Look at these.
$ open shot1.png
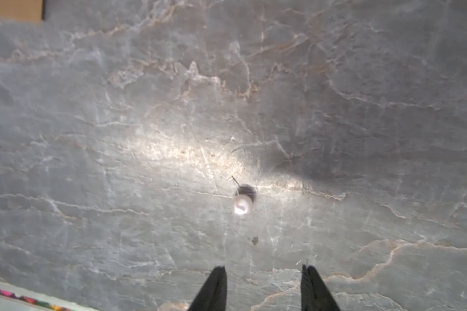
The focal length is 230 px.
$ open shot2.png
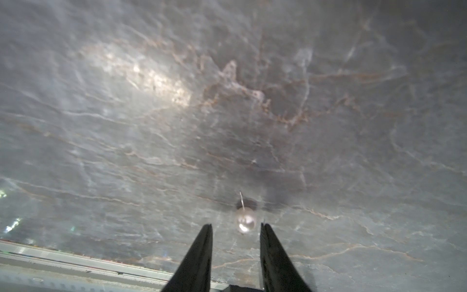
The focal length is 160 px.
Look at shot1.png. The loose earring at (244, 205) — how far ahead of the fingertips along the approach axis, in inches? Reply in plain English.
The forward offset of the loose earring at (244, 205) from the gripper's fingertips along the gripper's pointing direction is 1.8 in.
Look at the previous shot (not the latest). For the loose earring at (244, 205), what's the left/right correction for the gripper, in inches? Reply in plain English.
To line the gripper up with the loose earring at (244, 205), it needs to move 0.4 in left.
